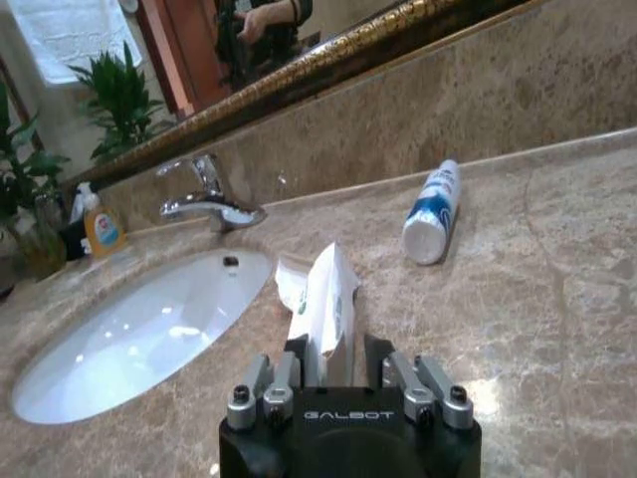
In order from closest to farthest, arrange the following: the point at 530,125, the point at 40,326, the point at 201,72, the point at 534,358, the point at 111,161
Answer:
the point at 534,358 → the point at 530,125 → the point at 40,326 → the point at 111,161 → the point at 201,72

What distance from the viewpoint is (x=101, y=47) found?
1332 millimetres

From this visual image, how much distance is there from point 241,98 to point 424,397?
1.872 ft

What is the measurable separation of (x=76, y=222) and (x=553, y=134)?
47.57 inches

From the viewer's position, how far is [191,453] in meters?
0.22

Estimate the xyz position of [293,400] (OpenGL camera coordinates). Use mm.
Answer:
(-12, -48, -134)

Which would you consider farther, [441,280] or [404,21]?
[404,21]

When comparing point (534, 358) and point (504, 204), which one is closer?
point (534, 358)

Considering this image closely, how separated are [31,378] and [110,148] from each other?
31.85 inches

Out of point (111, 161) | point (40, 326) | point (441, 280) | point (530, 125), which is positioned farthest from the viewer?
point (111, 161)

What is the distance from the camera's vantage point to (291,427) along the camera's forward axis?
122 millimetres

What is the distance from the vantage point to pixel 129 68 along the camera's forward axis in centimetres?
113.2

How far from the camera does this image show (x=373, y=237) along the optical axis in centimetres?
38.2

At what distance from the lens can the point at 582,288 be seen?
211 millimetres

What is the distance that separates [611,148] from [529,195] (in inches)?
3.99

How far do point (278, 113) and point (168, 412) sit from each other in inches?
17.14

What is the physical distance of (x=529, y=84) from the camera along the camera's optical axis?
0.39 m

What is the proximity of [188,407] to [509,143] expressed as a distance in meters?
0.43

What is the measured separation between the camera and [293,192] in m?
0.63

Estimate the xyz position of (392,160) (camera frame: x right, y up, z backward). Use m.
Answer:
(0.111, 0.100, -0.508)

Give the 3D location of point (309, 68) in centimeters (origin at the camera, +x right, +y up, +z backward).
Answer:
(-2.0, 21.2, -51.4)

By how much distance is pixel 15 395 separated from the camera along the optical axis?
1.441 feet

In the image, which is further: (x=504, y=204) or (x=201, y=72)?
(x=201, y=72)
